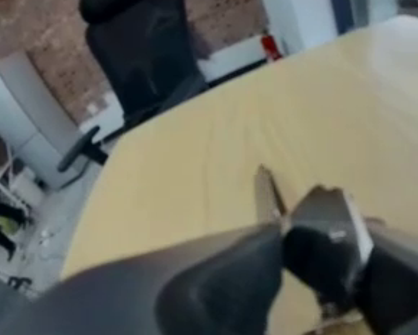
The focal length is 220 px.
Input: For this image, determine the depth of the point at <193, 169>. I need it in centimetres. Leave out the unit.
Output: 25
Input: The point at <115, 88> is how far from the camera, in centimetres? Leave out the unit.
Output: 98
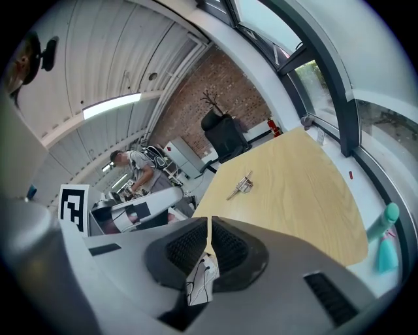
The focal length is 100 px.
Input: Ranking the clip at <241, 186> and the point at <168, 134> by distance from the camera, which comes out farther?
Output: point at <168, 134>
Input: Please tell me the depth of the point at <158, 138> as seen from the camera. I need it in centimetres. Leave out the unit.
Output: 376
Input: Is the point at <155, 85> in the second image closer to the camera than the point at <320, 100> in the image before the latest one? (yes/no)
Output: No.
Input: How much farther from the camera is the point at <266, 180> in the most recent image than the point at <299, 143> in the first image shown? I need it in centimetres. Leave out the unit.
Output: 16
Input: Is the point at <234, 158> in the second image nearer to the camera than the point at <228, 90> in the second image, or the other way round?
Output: point at <234, 158> in the second image
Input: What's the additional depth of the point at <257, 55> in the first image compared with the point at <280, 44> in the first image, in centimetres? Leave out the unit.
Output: 30
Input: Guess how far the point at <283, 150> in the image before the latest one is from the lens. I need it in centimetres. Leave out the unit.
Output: 19
